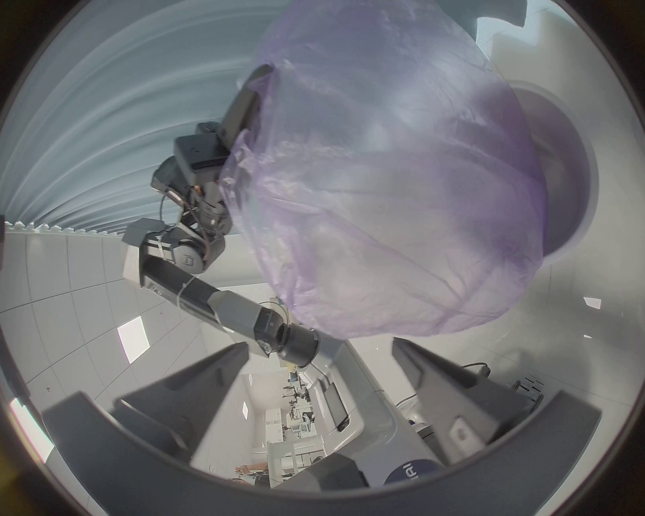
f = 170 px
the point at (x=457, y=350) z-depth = 38.9 cm.
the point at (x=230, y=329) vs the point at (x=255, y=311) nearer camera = The point at (x=230, y=329).
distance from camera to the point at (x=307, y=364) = 32.7 cm.
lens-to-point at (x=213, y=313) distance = 28.5 cm.
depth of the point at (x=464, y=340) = 36.9 cm.
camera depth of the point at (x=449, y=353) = 41.7 cm.
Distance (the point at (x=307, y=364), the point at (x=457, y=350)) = 43.6 cm.
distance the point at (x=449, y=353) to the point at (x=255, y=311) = 56.7 cm.
